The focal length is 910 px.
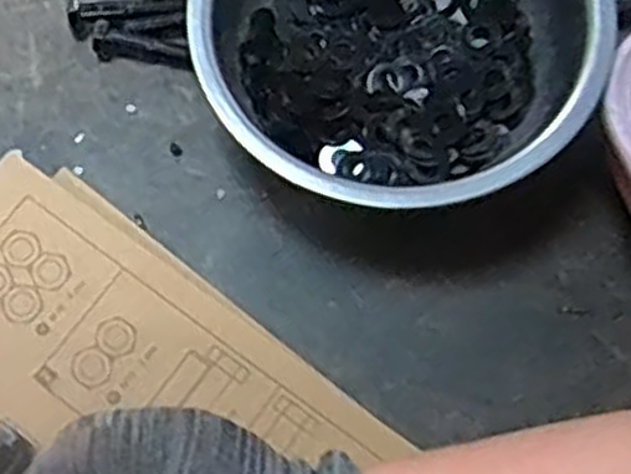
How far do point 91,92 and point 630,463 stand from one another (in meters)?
0.28

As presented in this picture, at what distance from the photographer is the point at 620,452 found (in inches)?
12.05

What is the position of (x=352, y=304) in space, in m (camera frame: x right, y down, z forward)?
(0.016, 0.031, 0.417)

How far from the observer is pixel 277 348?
394 millimetres

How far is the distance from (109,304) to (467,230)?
0.17 metres

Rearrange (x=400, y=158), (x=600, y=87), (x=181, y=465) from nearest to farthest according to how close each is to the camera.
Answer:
(x=181, y=465), (x=600, y=87), (x=400, y=158)

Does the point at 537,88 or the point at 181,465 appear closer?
the point at 181,465

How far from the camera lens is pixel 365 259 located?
42.8 centimetres

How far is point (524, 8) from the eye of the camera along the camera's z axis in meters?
0.44

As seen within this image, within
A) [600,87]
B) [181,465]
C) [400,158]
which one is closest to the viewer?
[181,465]

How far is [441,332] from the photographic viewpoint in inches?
16.40

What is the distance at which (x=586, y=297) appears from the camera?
1.403 ft

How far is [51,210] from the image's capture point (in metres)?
0.40

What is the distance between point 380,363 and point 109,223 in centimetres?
13.5

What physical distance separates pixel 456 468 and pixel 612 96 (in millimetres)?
167

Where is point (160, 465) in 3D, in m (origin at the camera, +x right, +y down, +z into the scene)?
(-0.052, 0.077, 0.303)

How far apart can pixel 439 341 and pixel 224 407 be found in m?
0.10

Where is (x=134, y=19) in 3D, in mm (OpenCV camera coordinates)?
(-88, -106, 437)

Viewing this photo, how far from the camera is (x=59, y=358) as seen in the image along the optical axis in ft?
1.24

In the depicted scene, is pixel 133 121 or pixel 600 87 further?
pixel 133 121

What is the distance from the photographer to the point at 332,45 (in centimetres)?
44.7

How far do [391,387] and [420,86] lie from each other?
0.14 meters
